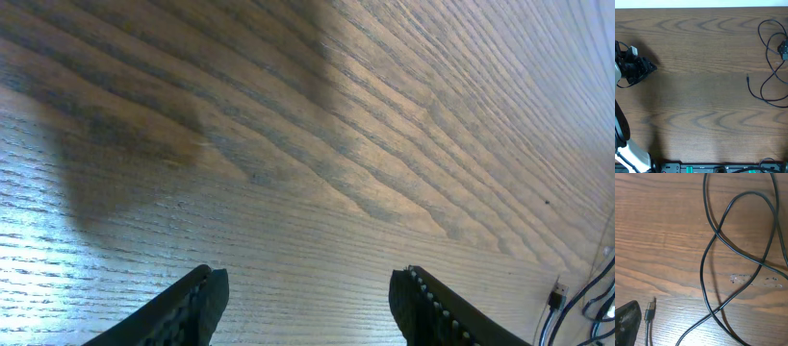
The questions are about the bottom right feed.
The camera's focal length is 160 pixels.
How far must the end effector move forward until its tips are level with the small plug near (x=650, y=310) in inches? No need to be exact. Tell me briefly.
That'd be 5 in.
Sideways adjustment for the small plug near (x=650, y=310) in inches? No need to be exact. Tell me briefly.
Around 4 in to the left.
